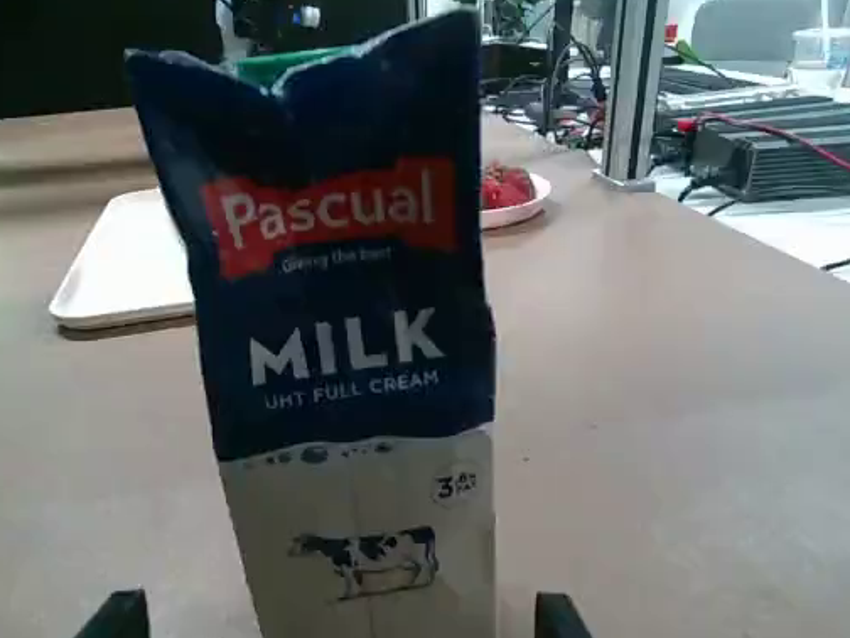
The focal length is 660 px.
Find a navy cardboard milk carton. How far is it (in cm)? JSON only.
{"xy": [322, 189], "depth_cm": 13.1}
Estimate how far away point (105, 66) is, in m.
1.563
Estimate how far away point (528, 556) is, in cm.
26.7
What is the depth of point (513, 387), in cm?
38.1
